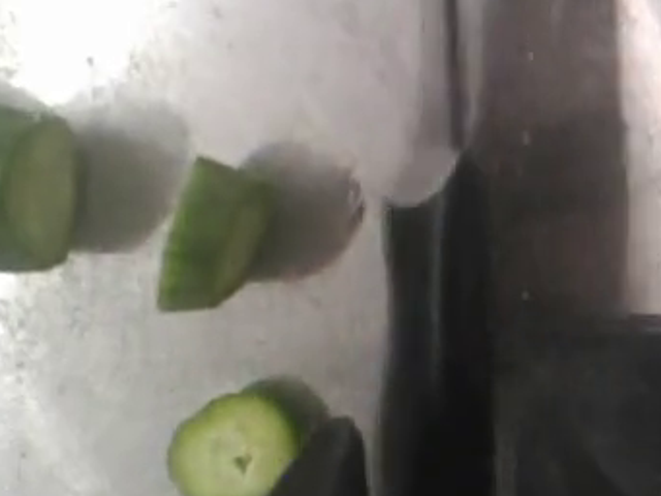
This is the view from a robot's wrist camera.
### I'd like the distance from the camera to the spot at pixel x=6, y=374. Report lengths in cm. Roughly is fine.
16 centimeters.

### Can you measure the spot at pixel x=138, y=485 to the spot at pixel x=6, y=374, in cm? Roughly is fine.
3 centimeters.

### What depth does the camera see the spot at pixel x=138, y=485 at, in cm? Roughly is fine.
15 centimeters.

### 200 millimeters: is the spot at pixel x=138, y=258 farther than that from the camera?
No.

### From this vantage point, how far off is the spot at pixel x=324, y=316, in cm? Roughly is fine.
15 centimeters.

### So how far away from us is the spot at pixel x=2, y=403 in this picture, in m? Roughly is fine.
0.16 meters.

